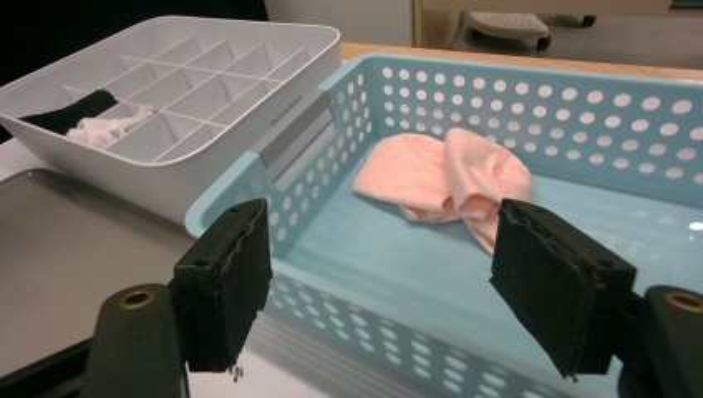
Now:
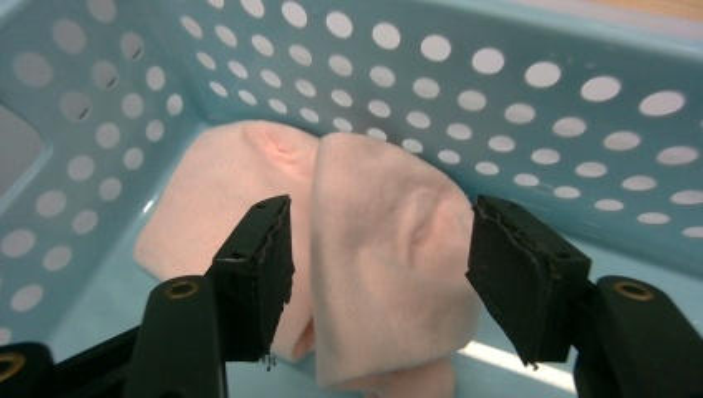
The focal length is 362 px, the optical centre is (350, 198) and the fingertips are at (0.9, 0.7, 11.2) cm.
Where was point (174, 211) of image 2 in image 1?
[373, 167]
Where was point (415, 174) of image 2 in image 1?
[493, 147]
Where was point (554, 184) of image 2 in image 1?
[568, 152]
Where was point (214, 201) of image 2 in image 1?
[394, 162]
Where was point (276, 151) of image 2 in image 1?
[420, 146]
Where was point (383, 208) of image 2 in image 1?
[479, 155]
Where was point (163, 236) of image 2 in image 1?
[367, 176]
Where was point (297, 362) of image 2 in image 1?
[436, 224]
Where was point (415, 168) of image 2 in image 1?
[492, 145]
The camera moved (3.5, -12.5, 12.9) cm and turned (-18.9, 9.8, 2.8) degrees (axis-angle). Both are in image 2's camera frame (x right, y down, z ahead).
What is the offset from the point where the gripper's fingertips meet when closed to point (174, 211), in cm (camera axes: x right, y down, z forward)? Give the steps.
Match in image 1: (373, 167)
Lens distortion: small
With the camera's turn undone = (373, 167) rotated by (18.9, -9.8, -2.8) degrees = (305, 38)
Parallax in y = 38 - 211 = -173 px
Pixels from centre = 38 - 198 = -160 px
Depth = (focal length · move down - pixels from centre · move ahead) / parallax = (362 · (-12.5) - (-160) · 12.9) / (-173) = (-4525 - (-2064)) / (-173) = -2461 / (-173) = 14.2 cm
Right of the camera = (x - centre x) · depth / focal length = (174 - 350) · 14.2 / 362 = -6.9 cm
Down from the camera = (y - centre y) · depth / focal length = (211 - 198) · 14.2 / 362 = 0.5 cm
Offset = (right, down, depth) - fingertips = (-6.9, 0.5, 14.2) - (0.9, 0.7, 11.2) = (-7.8, -0.2, 3.0) cm
Would closing now pinch that exact spot? no
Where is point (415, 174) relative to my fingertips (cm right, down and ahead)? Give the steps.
Match in image 1: (493, 147)
Lens distortion: small
With the camera's turn undone = (493, 147) rotated by (18.9, -9.8, -2.8) degrees = (431, 14)
Parallax in y = 14 - 174 = -160 px
Pixels from centre = 14 - 198 = -184 px
Depth = (focal length · move down - pixels from centre · move ahead) / parallax = (362 · (-12.5) - (-184) · 12.9) / (-160) = (-4525 - (-2373.6)) / (-160) = -2151.4 / (-160) = 13.4 cm
Right of the camera = (x - centre x) · depth / focal length = (415 - 350) · 13.4 / 362 = 2.4 cm
Down from the camera = (y - centre y) · depth / focal length = (174 - 198) · 13.4 / 362 = -0.9 cm
Offset = (right, down, depth) - fingertips = (2.4, -0.9, 13.4) - (0.9, 0.7, 11.2) = (1.5, -1.6, 2.2) cm
Would closing now pinch that exact spot? no
